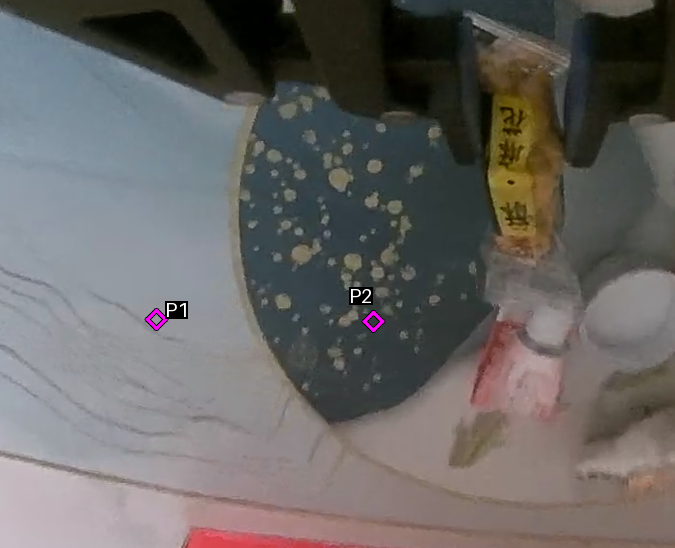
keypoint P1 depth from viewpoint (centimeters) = 24.8
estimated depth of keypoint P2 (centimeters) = 24.0
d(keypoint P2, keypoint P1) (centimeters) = 7.7
